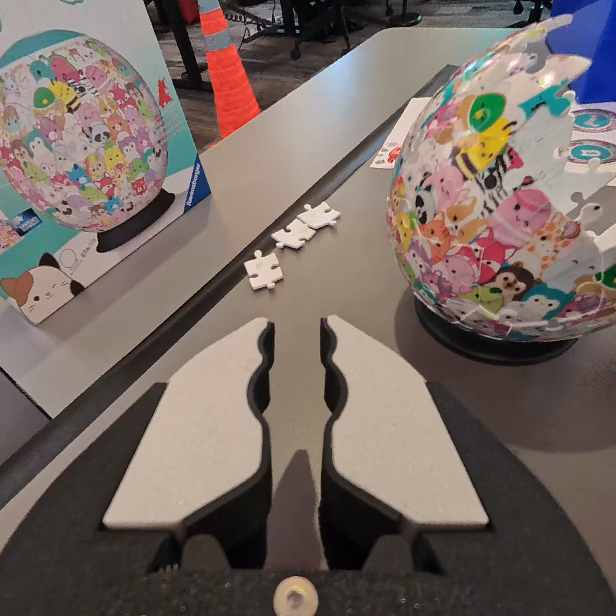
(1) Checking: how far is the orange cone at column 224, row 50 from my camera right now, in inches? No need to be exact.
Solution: It's about 64 inches away.
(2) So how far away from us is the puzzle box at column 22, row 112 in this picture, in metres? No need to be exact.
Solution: I'd say 0.23 metres.
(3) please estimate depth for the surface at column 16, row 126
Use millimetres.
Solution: Estimated at 226 millimetres.
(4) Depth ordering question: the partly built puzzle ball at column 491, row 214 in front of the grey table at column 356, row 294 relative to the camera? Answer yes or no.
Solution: yes
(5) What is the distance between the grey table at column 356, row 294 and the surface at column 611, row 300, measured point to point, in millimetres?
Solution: Estimated: 137 millimetres.
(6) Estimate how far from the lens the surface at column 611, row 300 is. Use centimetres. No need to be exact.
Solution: 13 centimetres or so.
